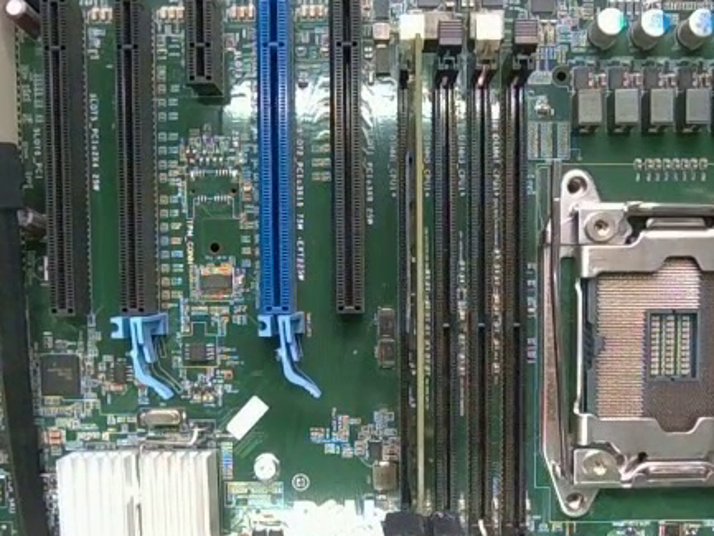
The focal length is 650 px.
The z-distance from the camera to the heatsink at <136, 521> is 0.19 meters.
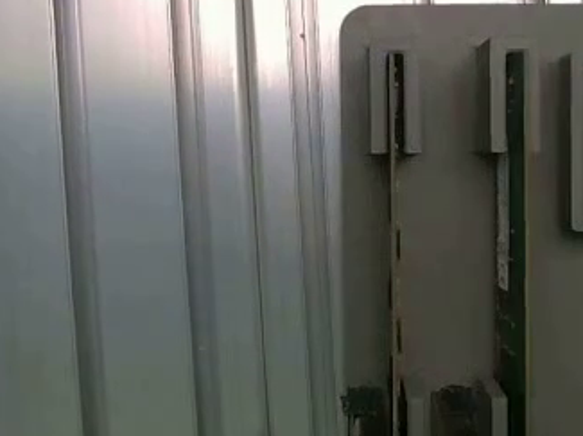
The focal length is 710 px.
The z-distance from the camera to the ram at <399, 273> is 0.23 meters.
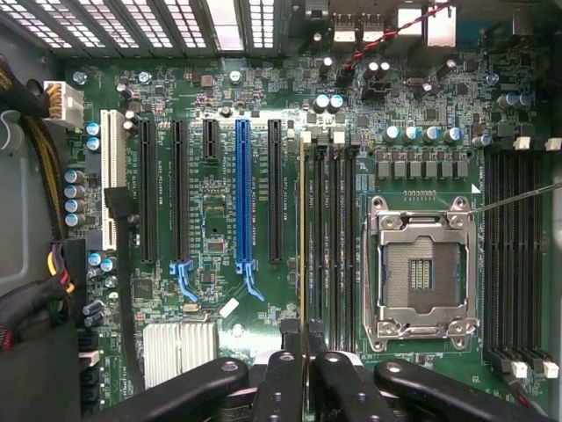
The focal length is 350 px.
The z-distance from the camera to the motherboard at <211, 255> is 0.23 meters.
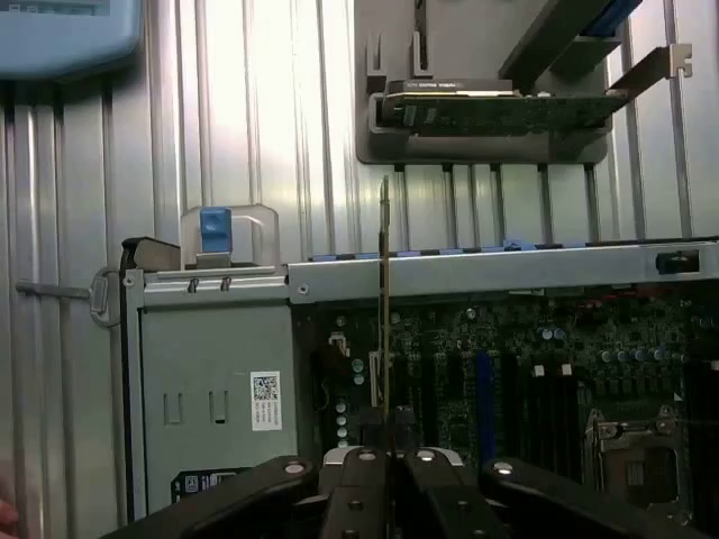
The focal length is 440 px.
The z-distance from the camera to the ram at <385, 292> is 0.19 meters.
